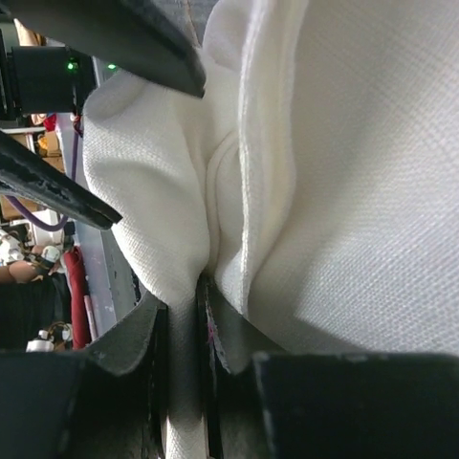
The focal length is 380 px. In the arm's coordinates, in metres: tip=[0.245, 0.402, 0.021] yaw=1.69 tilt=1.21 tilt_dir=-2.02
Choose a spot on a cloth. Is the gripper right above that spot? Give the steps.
Cloth: pixel (327, 182)
Going straight down, the gripper lands at: (196, 280)
Gap right in the picture ≈ 0.060 m
Gap up in the picture ≈ 0.051 m
Picture right, in the arm's axes = (cos(yaw), sin(yaw)) = (cos(1.69), sin(1.69)) = (-0.119, 0.993)
Picture up, in the arm's axes = (-sin(yaw), cos(yaw)) = (-0.993, -0.119)
Move = gap right * picture right + gap up * picture up = 0.060 * (-0.119, 0.993) + 0.051 * (-0.993, -0.119) = (-0.058, 0.054) m
Goal = tip + move = (0.245, 0.402) + (-0.058, 0.054) = (0.187, 0.456) m
Length of the move = sqrt((-0.058)^2 + 0.054^2) = 0.079 m
Lined up (within 0.02 m)? 0.079 >= 0.02, so no
